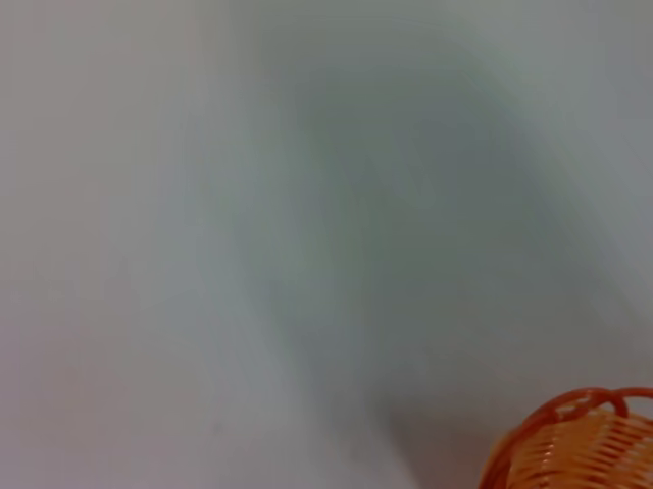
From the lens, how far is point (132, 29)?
0.271m

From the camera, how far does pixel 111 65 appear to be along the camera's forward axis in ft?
0.863

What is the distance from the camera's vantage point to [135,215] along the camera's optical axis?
24.2 centimetres

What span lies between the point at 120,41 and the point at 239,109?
58 mm

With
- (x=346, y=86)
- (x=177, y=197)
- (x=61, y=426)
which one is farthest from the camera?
(x=346, y=86)

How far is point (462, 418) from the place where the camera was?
0.239m

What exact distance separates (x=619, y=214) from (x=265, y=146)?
164 millimetres

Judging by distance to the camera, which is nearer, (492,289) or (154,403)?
(154,403)

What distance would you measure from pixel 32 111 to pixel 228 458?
15.5cm

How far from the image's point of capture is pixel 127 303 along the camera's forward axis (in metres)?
0.230

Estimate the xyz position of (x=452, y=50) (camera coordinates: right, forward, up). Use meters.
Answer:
(0.064, 0.300, 0.095)

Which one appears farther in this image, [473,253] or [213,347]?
[473,253]

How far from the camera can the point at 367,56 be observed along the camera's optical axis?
290 millimetres

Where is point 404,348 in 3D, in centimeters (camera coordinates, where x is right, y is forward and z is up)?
(3.3, 24.4, -4.0)

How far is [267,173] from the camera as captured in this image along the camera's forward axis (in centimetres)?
25.9

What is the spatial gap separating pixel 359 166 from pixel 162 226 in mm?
87

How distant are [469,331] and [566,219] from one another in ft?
0.241

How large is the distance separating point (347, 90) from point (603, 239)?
133mm

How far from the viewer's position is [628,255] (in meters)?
0.280

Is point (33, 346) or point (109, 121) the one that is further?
point (109, 121)

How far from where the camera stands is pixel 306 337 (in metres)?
0.238

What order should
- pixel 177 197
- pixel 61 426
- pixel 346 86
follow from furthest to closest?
pixel 346 86
pixel 177 197
pixel 61 426

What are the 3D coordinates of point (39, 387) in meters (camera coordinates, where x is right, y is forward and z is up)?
(-0.096, 0.214, -0.048)
